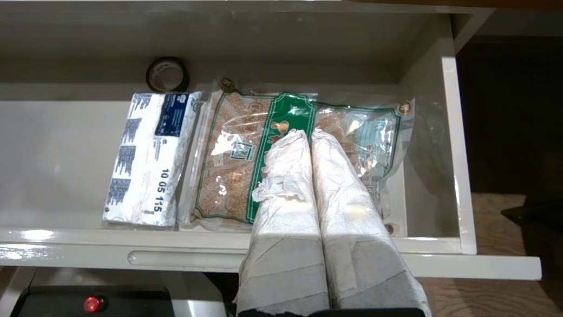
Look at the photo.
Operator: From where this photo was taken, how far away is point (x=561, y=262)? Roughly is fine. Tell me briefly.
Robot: Judging by eye, point (x=561, y=262) is 35 inches from the camera.
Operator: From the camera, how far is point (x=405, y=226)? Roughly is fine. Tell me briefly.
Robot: The camera is separated from point (x=405, y=226) by 18 inches.
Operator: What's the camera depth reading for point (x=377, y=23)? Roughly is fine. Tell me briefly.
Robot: The depth of point (x=377, y=23) is 16 inches.
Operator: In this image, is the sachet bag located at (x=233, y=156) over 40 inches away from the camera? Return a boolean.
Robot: false
